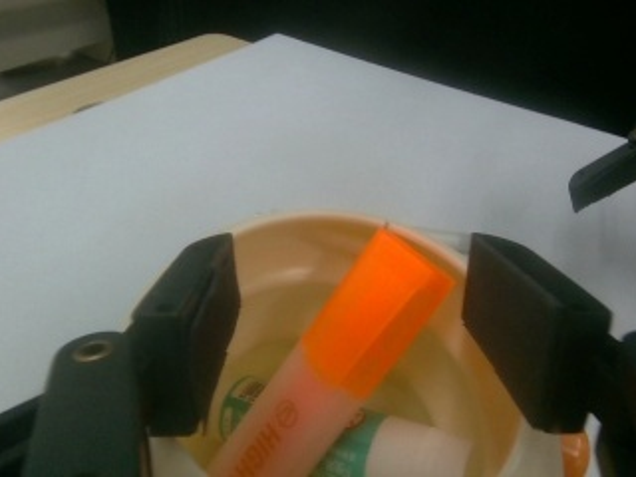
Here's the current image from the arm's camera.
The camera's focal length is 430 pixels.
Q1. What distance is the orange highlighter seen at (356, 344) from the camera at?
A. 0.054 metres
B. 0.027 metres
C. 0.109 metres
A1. C

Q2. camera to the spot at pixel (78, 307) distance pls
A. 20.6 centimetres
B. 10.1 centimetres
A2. A

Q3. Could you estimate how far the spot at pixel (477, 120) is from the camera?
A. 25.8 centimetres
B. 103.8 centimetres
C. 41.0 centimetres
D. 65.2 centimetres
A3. C

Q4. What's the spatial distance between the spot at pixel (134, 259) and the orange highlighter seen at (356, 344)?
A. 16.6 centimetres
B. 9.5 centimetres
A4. A

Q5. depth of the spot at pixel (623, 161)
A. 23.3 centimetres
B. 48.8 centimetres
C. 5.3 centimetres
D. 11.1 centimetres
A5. A

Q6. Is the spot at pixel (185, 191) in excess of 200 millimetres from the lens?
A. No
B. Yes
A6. B

